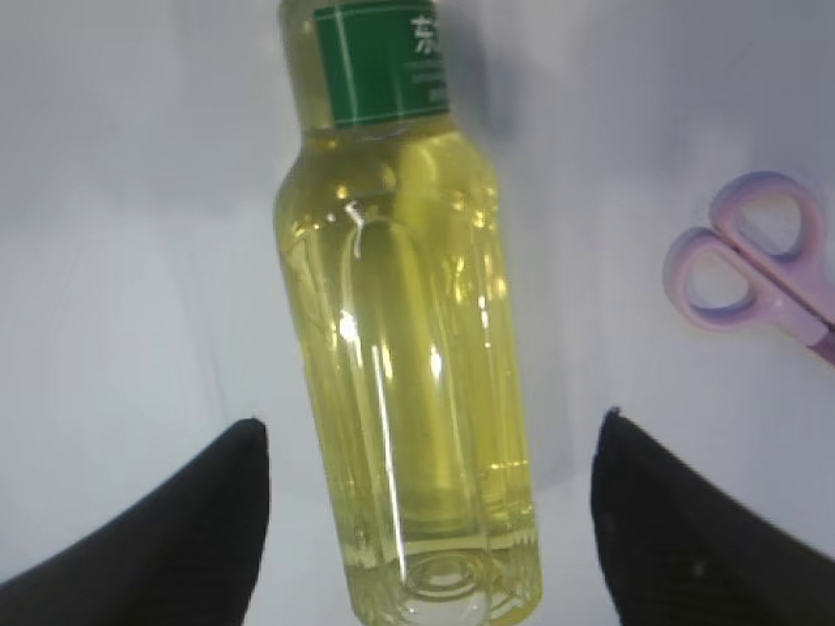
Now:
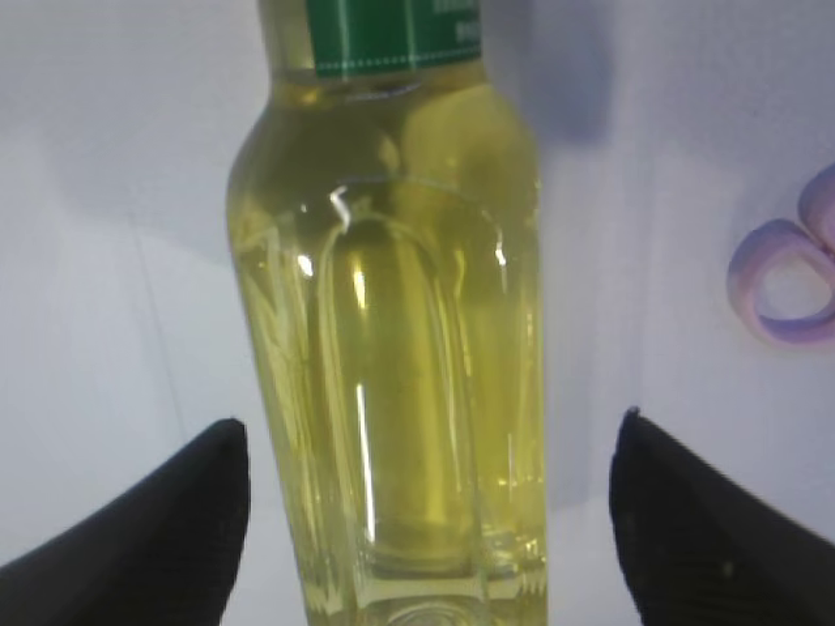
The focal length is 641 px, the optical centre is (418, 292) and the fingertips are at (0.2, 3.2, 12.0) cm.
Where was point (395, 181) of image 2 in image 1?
[394, 193]
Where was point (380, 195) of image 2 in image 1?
[384, 203]
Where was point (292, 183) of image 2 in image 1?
[320, 201]
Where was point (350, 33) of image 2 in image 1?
[357, 99]
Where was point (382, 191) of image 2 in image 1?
[384, 200]
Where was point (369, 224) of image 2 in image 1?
[376, 224]
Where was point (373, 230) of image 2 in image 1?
[379, 229]
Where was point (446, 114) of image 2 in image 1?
[427, 149]
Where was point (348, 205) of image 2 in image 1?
[360, 213]
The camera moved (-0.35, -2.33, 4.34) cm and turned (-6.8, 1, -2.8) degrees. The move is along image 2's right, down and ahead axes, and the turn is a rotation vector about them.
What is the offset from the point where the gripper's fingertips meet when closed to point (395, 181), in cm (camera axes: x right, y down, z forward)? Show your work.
In image 1: (394, 193)
Lens distortion: small
Corrected for the turn = (394, 193) rotated by (6.8, -1, 2.8) degrees = (389, 112)
Parallax in y = 112 − 181 = -69 px
Pixels from centre = 112 − 292 = -180 px
Depth = (focal length × move down − pixels from centre × move ahead) / parallax = (641 × (-2.33) − (-180) × 4.34) / (-69) = (-1493.53 − (-781.2)) / (-69) = -712.33 / (-69) = 10.3 cm
Right of the camera = (x − centre x) × depth / focal length = (395 − 418) × 10.3 / 641 = -0.4 cm
Down from the camera = (y − centre y) × depth / focal length = (181 − 292) × 10.3 / 641 = -1.8 cm
From the fingertips = (right, down, depth) − fingertips = (-0.4, -1.8, 10.3) − (0.2, 3.2, 12.0) = (-0.6, -5.0, -1.7) cm
Would closing now pinch that exact spot? no
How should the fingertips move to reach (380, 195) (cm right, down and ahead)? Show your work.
In image 1: (384, 203)
Lens distortion: small
Corrected for the turn = (384, 203) rotated by (6.8, -1, 2.8) degrees = (378, 122)
Parallax in y = 122 − 195 = -73 px
Pixels from centre = 122 − 292 = -170 px
Depth = (focal length × move down − pixels from centre × move ahead) / parallax = (641 × (-2.33) − (-170) × 4.34) / (-73) = (-1493.53 − (-737.8)) / (-73) = -755.73 / (-73) = 10.4 cm
Right of the camera = (x − centre x) × depth / focal length = (380 − 418) × 10.4 / 641 = -0.6 cm
Down from the camera = (y − centre y) × depth / focal length = (195 − 292) × 10.4 / 641 = -1.6 cm
From the fingertips = (right, down, depth) − fingertips = (-0.6, -1.6, 10.4) − (0.2, 3.2, 12.0) = (-0.8, -4.8, -1.6) cm
Would closing now pinch that exact spot? no
